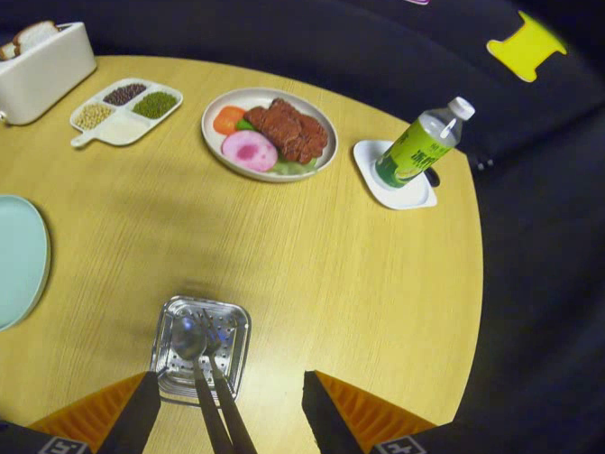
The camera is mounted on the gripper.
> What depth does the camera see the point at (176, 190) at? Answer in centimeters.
Roughly 35 centimeters.
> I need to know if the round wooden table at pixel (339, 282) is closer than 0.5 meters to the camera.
Yes.
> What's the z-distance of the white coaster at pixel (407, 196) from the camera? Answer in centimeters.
Roughly 45 centimeters.
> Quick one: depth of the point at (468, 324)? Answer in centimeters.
Roughly 40 centimeters.
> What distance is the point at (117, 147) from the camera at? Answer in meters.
Roughly 0.36 meters.
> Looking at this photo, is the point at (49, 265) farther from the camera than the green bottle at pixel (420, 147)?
No.
